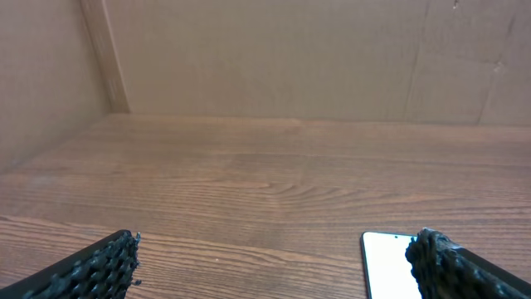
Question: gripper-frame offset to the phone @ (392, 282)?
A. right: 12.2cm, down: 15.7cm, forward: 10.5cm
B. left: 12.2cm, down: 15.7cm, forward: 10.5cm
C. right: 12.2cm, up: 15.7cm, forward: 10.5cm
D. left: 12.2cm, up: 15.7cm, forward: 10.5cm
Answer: A.

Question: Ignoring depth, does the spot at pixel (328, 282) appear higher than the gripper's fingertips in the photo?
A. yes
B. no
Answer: B.

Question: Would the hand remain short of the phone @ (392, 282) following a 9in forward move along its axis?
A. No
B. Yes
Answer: A.

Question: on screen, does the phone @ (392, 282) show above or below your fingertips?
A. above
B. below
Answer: B.

